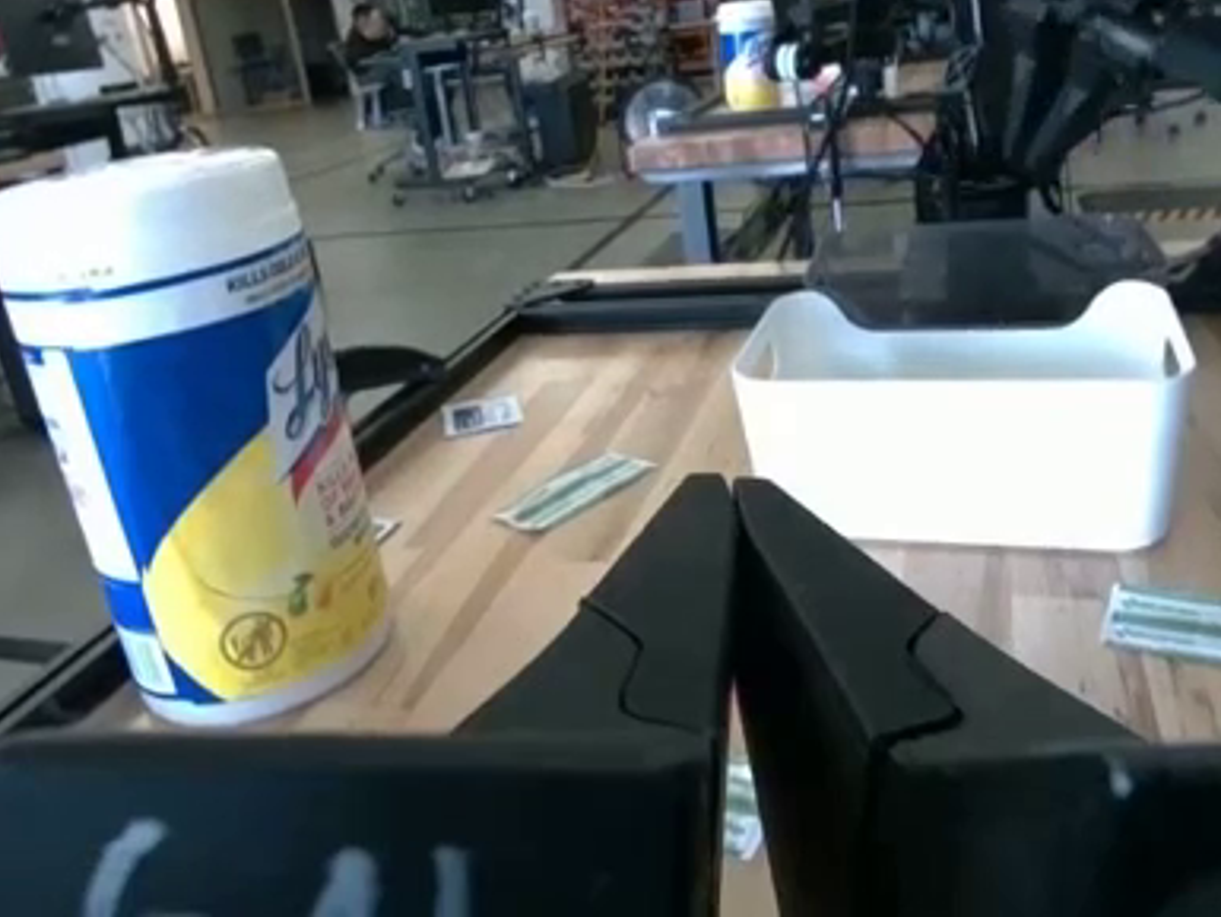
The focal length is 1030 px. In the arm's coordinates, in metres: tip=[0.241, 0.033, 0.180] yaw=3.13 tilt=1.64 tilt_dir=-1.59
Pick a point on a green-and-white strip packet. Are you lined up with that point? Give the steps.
Green-and-white strip packet: at (1162, 620)
Where the gripper would land if it went straight down: below the picture
Offset right in the picture ≈ 0.161 m
Offset up in the picture ≈ 0.243 m
Picture right, in the arm's axes = (cos(yaw), sin(yaw)) = (cos(3.13), sin(3.13)) = (-1.000, 0.012)
Picture up, in the arm's axes = (-sin(yaw), cos(yaw)) = (-0.012, -1.000)
Move = offset right × picture right + offset up × picture up = 0.161 × (-1.000, 0.012) + 0.243 × (-0.012, -1.000) = (-0.164, -0.241) m
Goal = tip + move = (0.241, 0.033) + (-0.164, -0.241) = (0.077, -0.208) m
Length of the move = √((-0.164)² + (-0.241)²) = 0.292 m
Lined up (within 0.02 m)? 0.292 ≥ 0.02, so no
